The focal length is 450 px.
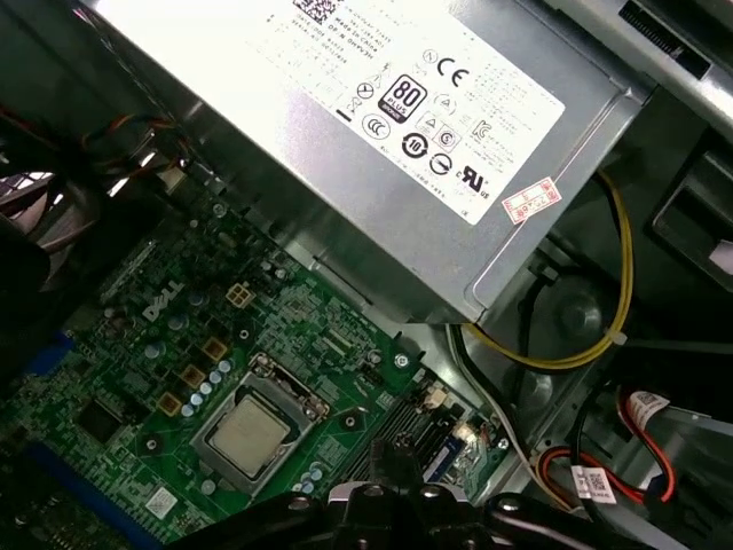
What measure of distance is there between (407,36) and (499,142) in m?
0.037

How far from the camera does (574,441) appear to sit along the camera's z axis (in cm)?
19.0

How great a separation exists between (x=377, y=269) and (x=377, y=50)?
0.209 feet

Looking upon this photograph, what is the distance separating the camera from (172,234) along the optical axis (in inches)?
9.62

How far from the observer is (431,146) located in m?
0.115

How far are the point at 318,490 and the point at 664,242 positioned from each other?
19.7 centimetres

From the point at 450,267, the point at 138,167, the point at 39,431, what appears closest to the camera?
the point at 450,267

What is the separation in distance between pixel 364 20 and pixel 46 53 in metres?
0.099

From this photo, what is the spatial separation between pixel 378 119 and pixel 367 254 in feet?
0.129

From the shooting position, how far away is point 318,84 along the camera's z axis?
0.375 ft

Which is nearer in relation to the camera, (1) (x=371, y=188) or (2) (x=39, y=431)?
(1) (x=371, y=188)

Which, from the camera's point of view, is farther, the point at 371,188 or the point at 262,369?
the point at 262,369

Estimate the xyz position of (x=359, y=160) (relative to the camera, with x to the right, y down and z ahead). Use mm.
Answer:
(-2, -30, 113)

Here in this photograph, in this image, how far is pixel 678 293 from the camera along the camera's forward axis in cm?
23.3

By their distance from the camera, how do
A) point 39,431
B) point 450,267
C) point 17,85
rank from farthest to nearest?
point 39,431 > point 17,85 > point 450,267

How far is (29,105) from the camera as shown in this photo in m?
0.147

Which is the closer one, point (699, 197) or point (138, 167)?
point (699, 197)

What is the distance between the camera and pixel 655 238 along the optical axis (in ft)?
0.402

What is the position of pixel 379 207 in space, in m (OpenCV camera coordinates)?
(0.003, -0.018, 0.113)

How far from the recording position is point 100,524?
213mm

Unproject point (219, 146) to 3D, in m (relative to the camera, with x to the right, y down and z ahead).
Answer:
(-0.051, -0.046, 0.155)

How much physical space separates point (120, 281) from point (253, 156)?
0.156m

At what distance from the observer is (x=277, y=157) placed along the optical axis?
0.369 ft
